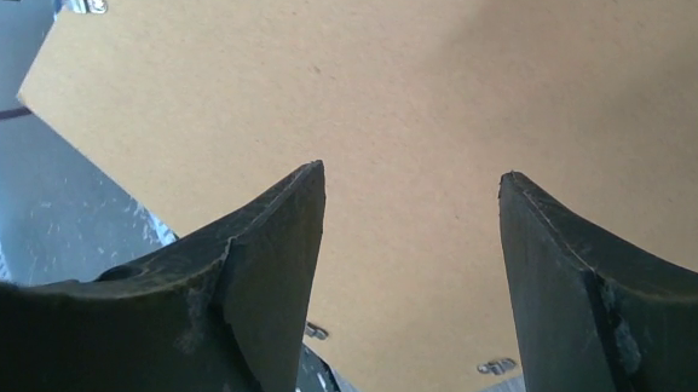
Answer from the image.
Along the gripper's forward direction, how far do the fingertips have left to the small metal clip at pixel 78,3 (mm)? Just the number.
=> 117
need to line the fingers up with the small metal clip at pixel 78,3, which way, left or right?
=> left
